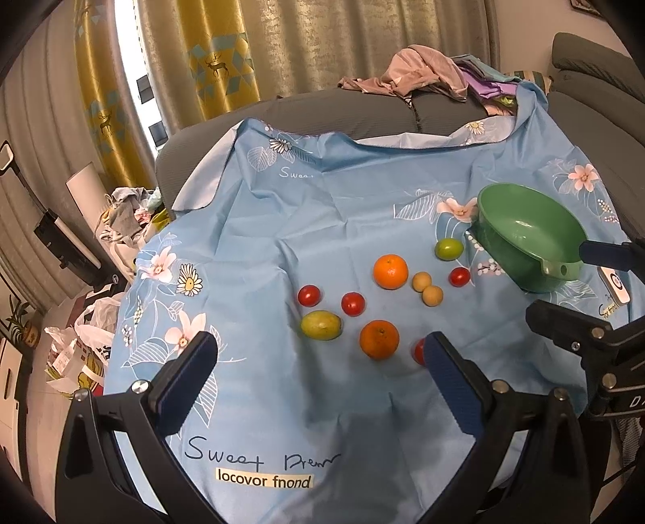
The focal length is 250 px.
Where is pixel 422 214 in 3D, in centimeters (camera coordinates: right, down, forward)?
(16.9, -8.3, 39.2)

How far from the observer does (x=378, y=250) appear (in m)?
0.37

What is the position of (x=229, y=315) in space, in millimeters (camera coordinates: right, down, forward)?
(-128, 70, 316)

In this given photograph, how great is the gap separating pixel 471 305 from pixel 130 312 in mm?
538

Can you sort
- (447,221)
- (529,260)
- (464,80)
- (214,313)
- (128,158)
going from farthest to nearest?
(128,158) → (464,80) → (447,221) → (214,313) → (529,260)

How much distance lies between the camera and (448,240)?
0.32 meters

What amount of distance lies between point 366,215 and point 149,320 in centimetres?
39.5

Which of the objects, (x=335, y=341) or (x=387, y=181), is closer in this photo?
(x=335, y=341)

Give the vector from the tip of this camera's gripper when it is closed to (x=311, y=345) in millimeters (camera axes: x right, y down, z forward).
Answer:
(-14, 57, 138)

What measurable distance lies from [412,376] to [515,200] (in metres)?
0.36

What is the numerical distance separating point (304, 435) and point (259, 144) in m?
0.60

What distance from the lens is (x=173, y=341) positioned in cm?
29.3

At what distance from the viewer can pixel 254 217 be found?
48.3cm

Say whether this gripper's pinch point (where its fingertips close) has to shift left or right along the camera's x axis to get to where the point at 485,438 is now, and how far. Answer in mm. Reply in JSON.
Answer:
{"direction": "right", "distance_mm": 43}

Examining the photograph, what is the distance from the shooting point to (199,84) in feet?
2.37

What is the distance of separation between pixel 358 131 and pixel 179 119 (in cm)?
71.1

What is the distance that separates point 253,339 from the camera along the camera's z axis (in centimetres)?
28.7

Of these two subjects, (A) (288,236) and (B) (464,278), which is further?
(A) (288,236)

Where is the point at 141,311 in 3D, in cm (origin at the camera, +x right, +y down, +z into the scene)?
(-31.1, 8.2, 33.3)

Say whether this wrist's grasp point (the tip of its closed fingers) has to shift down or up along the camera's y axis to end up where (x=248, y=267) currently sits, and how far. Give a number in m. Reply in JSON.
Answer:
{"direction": "up", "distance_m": 0.029}

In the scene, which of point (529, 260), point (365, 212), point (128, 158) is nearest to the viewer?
point (529, 260)

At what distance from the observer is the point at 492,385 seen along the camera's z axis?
61 mm

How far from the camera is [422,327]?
10.46 inches

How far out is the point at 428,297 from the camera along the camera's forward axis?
278 millimetres

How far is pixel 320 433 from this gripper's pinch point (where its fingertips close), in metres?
0.12

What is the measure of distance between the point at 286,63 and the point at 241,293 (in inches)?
37.25
